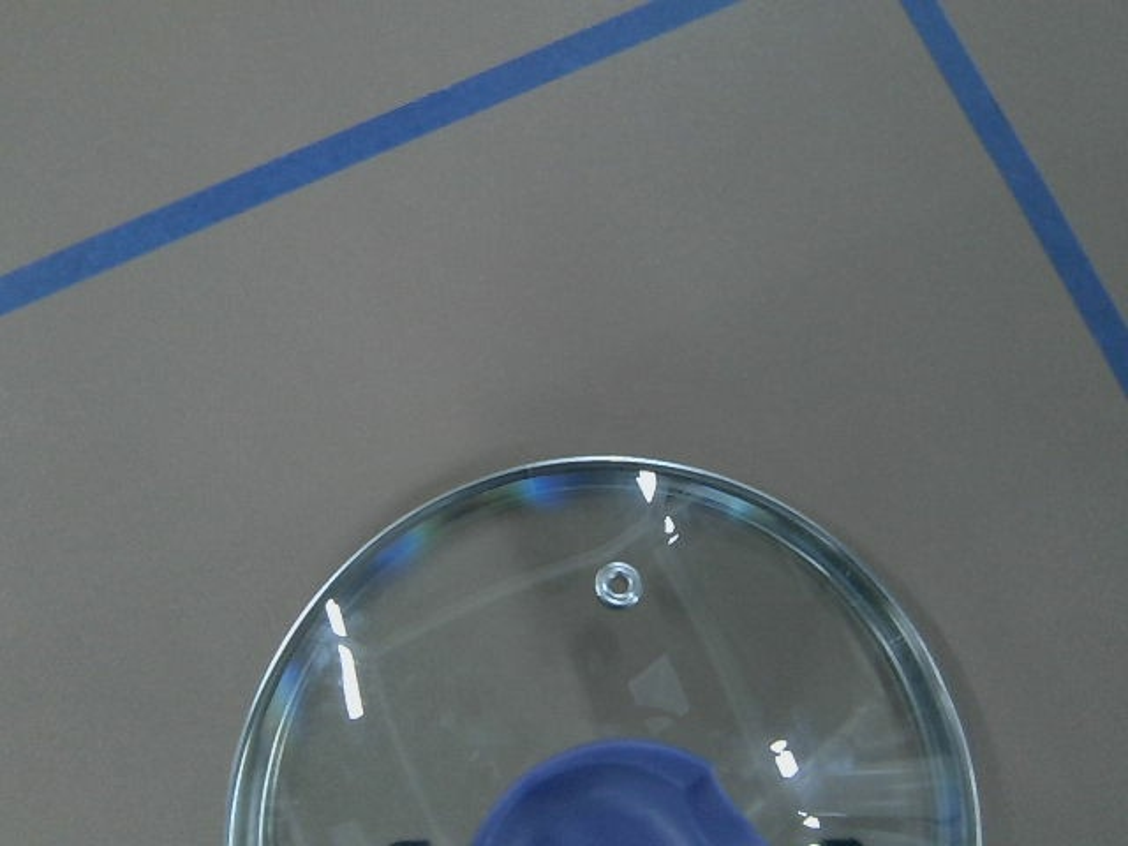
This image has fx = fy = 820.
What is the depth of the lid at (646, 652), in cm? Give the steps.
Real size ~ 16.8 cm
Edge pixels: (279, 652), (926, 652)
Size in the image = 926 - 279 = 647 px
Distance from the camera = focal length * real size / size in the image = 820 * 16.8 / 647 = 21.3 cm
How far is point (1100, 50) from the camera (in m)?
0.240
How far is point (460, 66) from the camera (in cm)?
23.1
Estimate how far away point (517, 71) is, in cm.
23.1
